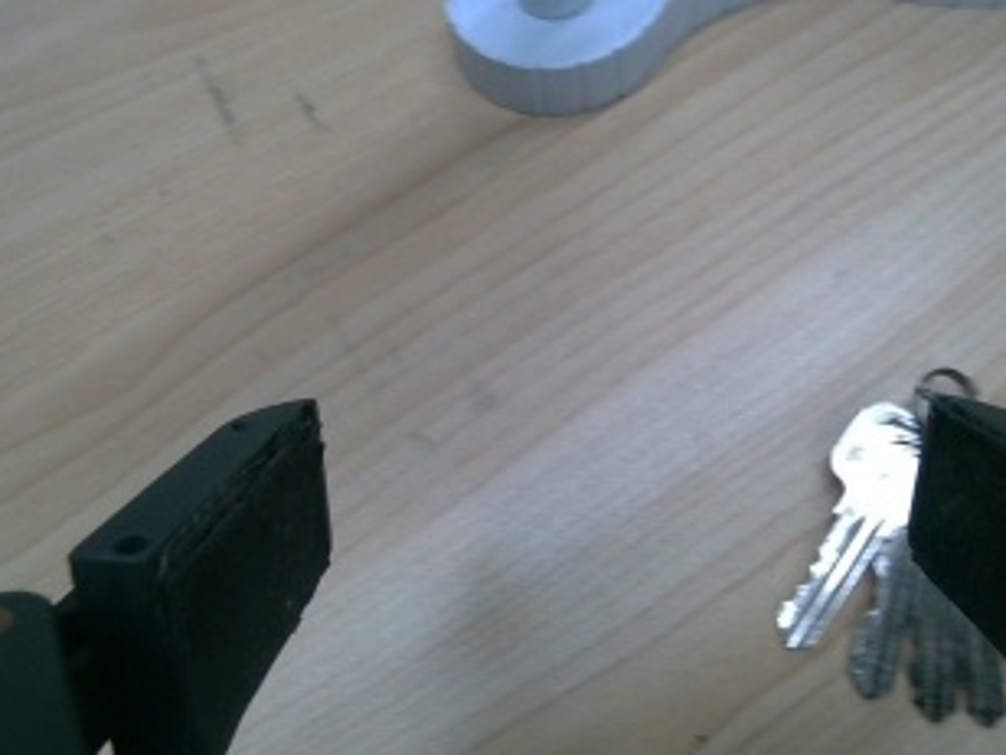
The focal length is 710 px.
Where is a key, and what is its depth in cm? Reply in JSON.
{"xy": [873, 449], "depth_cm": 14.5}
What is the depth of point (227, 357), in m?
0.170
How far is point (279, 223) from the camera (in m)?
0.182
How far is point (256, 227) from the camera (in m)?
0.182
